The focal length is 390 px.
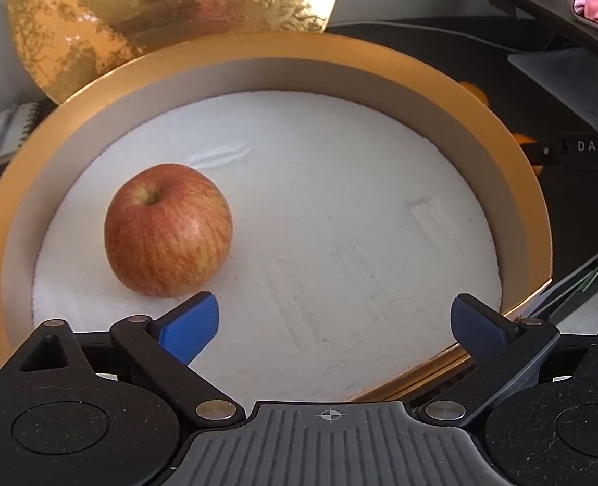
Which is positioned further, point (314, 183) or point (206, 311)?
point (314, 183)

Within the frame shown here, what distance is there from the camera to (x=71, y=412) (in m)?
0.058

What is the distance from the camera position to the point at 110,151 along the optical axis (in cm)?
32.4

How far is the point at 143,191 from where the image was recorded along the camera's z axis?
208 millimetres

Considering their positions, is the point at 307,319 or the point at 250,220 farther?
the point at 250,220

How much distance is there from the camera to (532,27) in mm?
488

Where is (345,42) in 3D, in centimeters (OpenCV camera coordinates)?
(4.0, -18.0, 31.6)

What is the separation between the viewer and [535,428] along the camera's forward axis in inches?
2.01

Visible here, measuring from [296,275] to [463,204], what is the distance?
0.142m

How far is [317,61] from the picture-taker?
0.339m

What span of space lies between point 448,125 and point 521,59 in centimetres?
32.8

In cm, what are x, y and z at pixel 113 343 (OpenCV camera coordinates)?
(-4.8, 2.7, 9.1)

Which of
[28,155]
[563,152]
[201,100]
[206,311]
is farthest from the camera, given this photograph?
[201,100]

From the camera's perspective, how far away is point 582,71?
463 millimetres

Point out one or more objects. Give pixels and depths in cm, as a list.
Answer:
- red apple (168, 229): 19.5 cm
- round gold box (519, 188): 22.4 cm

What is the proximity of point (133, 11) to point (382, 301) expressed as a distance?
347 mm

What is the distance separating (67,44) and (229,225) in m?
0.274

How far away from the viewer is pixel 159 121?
0.345 metres
